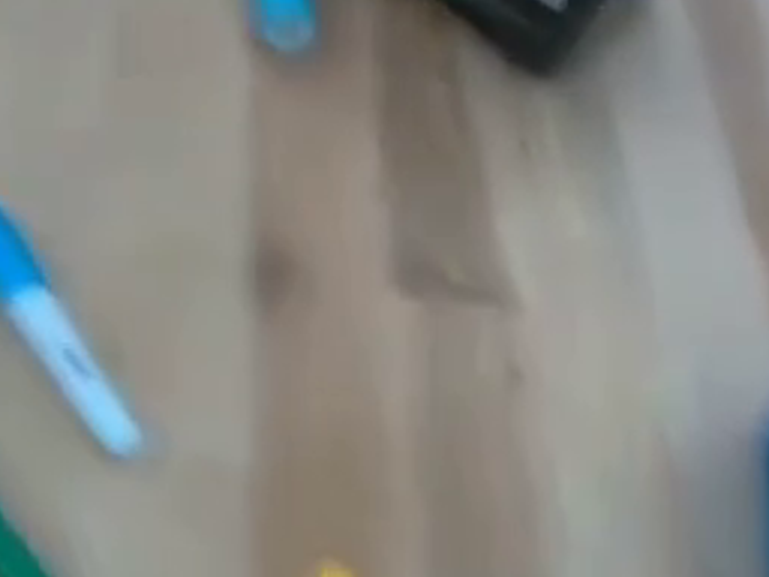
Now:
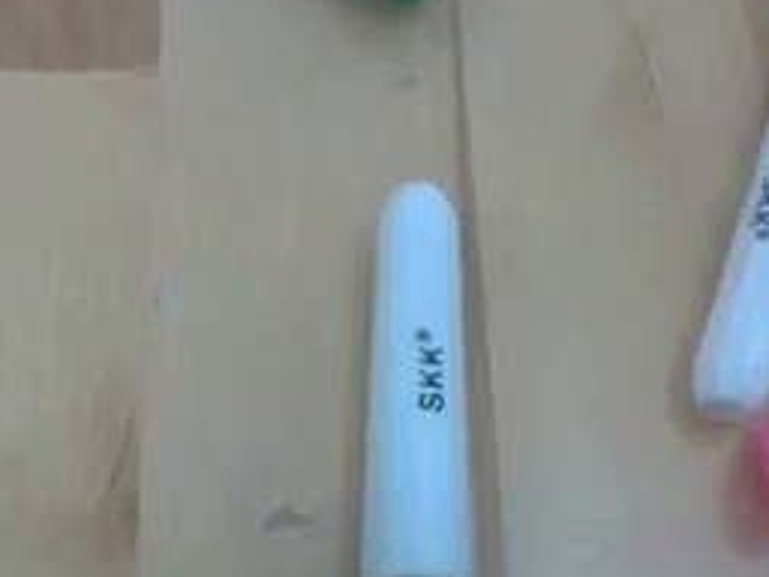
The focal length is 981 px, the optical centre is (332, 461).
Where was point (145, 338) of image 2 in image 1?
out of view
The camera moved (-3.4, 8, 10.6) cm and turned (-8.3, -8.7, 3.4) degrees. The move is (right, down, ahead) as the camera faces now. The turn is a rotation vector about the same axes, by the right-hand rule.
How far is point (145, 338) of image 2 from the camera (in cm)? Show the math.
Same point in image 1: out of view, so can't triangulate
Depth: about 11.1 cm
